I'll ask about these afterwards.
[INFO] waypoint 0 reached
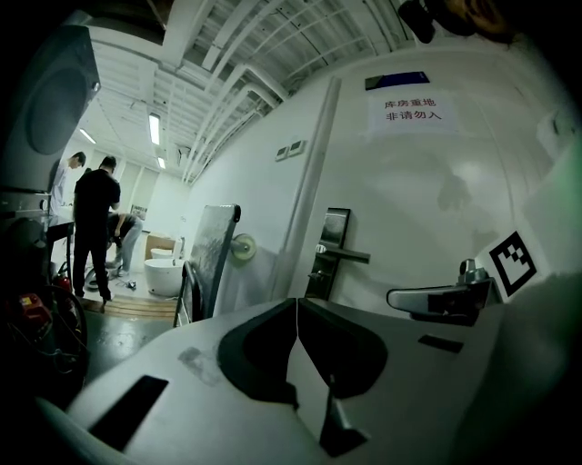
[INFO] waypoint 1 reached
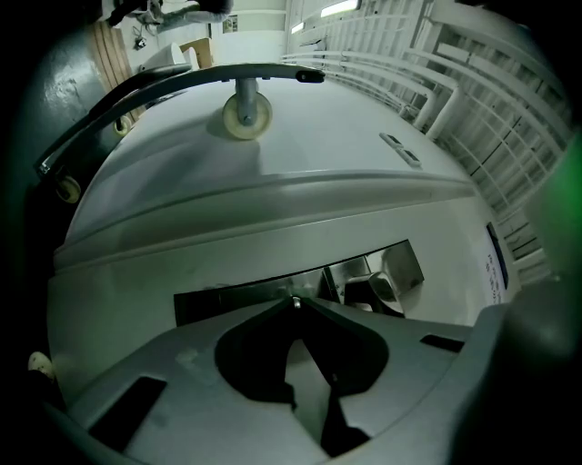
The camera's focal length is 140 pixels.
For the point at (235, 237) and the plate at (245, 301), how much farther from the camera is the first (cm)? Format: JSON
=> {"answer_cm": 3.9}
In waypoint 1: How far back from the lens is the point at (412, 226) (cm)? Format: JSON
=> {"answer_cm": 19.6}
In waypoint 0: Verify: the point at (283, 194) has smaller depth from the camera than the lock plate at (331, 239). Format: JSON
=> {"answer": false}
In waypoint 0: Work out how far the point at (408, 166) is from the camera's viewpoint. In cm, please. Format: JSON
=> {"answer_cm": 27.8}
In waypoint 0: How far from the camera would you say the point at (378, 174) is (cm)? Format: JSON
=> {"answer_cm": 32.9}
